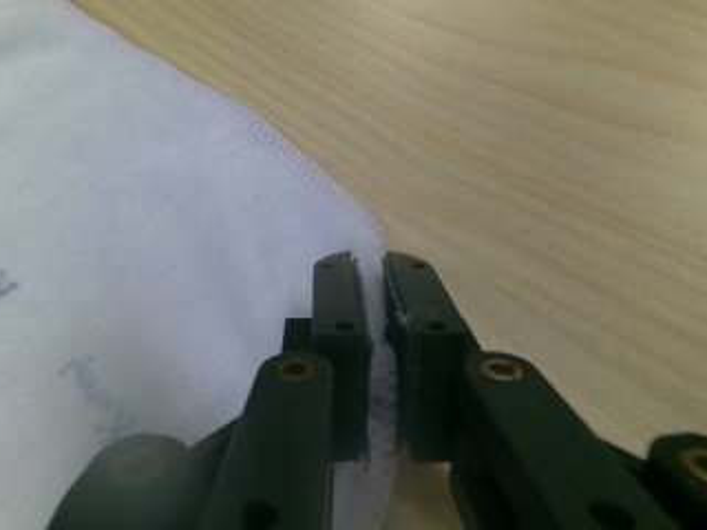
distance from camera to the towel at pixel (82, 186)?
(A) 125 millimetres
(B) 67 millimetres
(A) 125 millimetres
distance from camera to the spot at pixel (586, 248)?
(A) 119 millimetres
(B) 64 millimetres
(A) 119 millimetres
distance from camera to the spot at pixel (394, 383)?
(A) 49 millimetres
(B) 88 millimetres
(B) 88 millimetres
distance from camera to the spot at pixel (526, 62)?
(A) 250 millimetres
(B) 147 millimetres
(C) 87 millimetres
(B) 147 millimetres
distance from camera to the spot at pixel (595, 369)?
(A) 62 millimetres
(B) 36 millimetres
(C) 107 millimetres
(C) 107 millimetres
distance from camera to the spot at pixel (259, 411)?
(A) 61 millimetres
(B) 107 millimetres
(A) 61 millimetres
